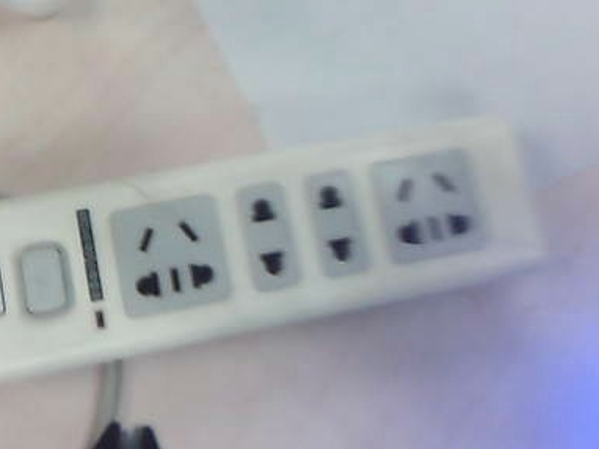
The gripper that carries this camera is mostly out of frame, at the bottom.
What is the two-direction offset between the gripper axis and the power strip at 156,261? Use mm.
5 millimetres to the left / 60 millimetres down
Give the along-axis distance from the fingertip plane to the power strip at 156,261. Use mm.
115 millimetres
